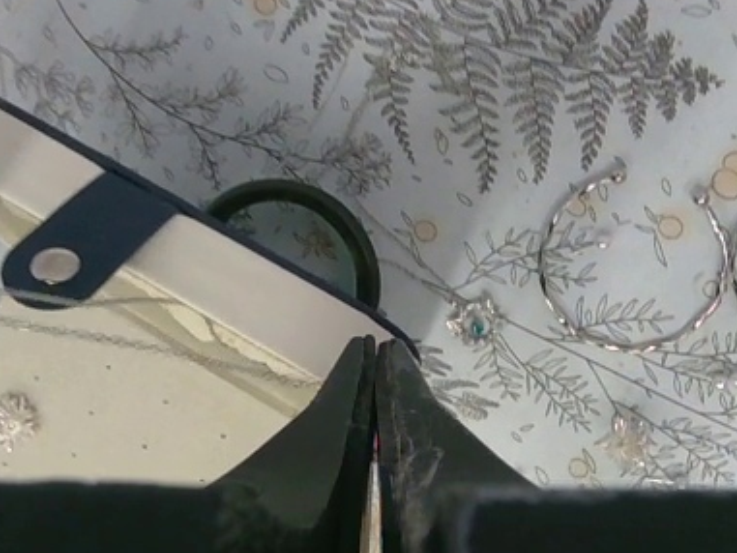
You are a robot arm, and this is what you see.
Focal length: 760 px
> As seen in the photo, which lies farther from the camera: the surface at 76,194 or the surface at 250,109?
the surface at 250,109
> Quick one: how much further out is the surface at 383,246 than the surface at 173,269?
~111mm
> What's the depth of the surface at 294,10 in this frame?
~285mm
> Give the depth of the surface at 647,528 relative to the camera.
~33mm
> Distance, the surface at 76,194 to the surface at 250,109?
~124mm
